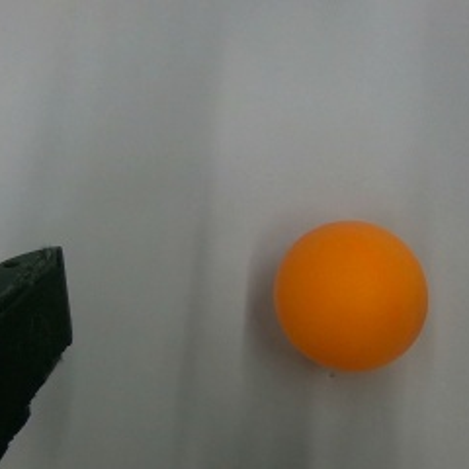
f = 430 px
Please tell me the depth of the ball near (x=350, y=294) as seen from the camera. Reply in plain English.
From the lens, the ball near (x=350, y=294) is about 104 millimeters away.

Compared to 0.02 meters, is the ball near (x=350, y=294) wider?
yep

